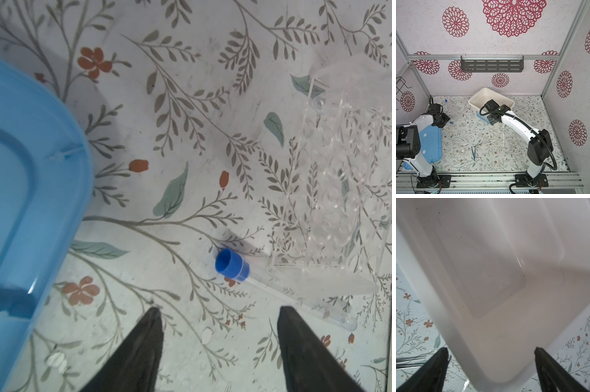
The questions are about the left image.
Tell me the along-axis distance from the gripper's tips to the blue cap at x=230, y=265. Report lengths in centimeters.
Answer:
Approx. 4.0 cm.
